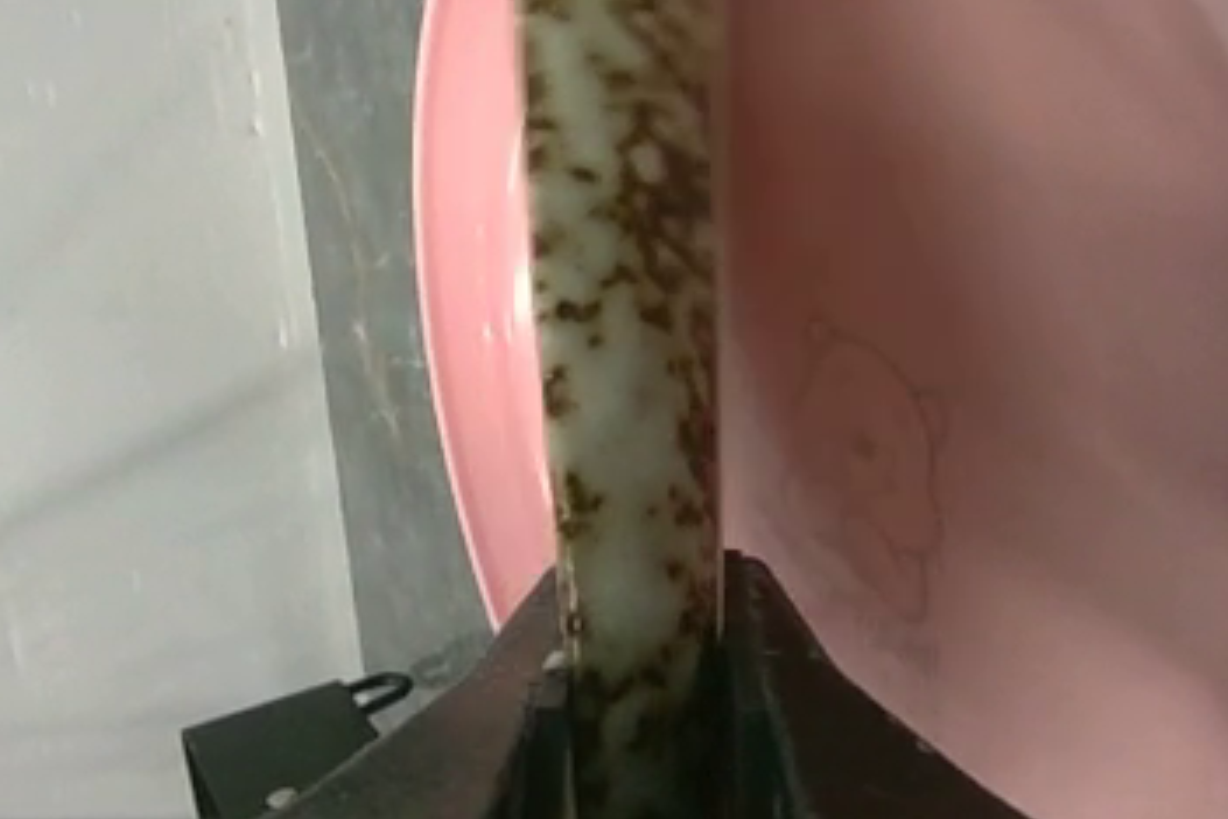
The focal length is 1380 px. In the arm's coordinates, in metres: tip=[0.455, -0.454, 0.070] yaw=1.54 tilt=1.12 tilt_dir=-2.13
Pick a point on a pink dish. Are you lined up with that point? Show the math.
Pink dish: at (1100, 474)
Spot straight below the gripper: (987, 487)
Offset right in the picture ≈ 0.016 m
Offset up in the picture ≈ 0.007 m
Picture right, in the arm's axes = (cos(yaw), sin(yaw)) = (cos(1.54), sin(1.54)) = (0.031, 1.000)
Picture up, in the arm's axes = (-sin(yaw), cos(yaw)) = (-1.000, 0.031)
Move = offset right × picture right + offset up × picture up = 0.016 × (0.031, 1.000) + 0.007 × (-1.000, 0.031) = (-0.007, 0.016) m
Goal = tip + move = (0.455, -0.454) + (-0.007, 0.016) = (0.448, -0.438) m
Length of the move = √((-0.007)² + 0.016²) = 0.017 m
Lined up (within 0.02 m)? 0.017 < 0.02, so yes
